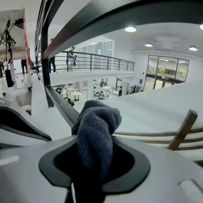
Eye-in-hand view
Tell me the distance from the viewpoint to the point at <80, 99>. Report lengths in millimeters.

The camera is 7763 millimeters from the point at <80, 99>.

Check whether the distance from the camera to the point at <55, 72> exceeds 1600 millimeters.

Yep.

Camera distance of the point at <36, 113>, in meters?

Roughly 0.436 meters from the viewpoint.

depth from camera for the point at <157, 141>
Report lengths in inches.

Looks like 52.6 inches.

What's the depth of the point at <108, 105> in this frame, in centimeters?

About 219.0 centimeters.

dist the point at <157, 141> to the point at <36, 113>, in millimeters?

I get 1917 millimeters.

